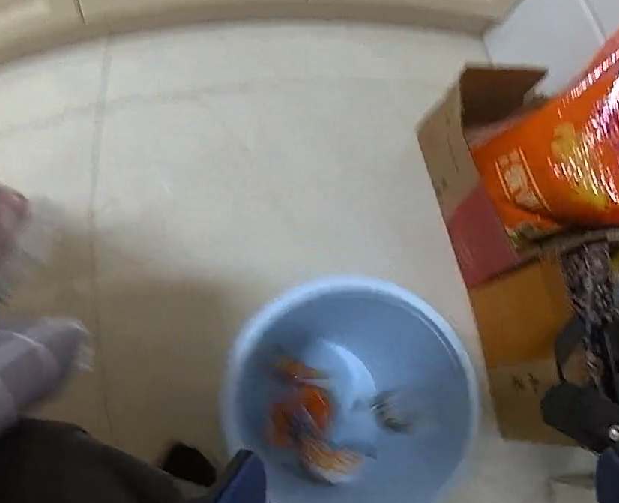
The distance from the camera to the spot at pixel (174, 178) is 0.713m.
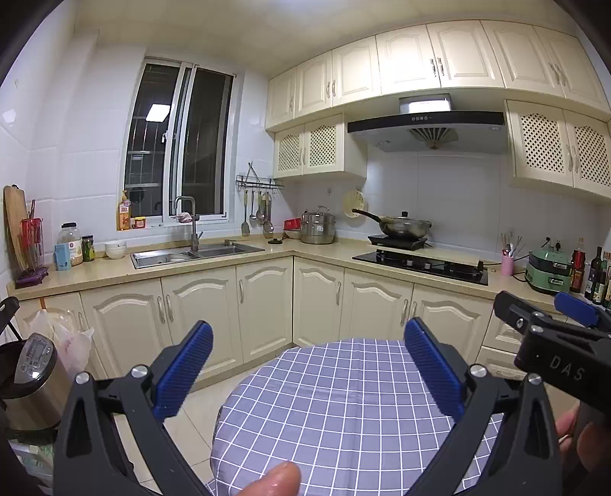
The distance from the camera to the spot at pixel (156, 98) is 1.215m.
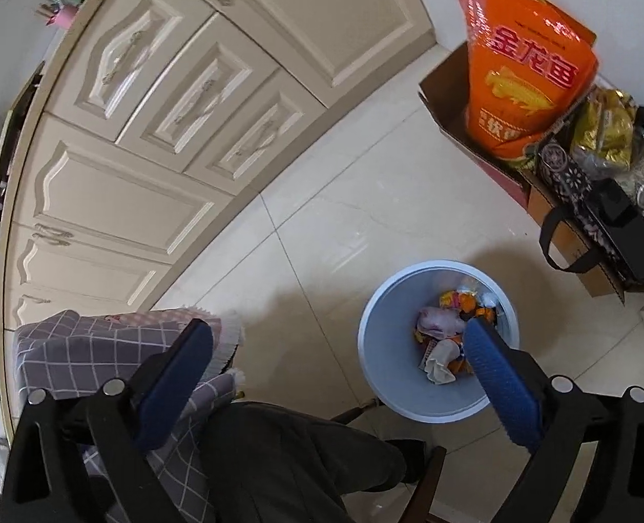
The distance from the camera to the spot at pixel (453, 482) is 0.574m.
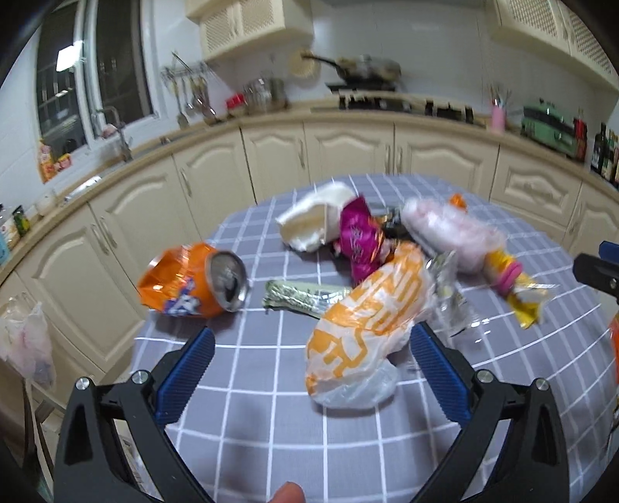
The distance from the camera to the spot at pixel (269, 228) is 0.312m.
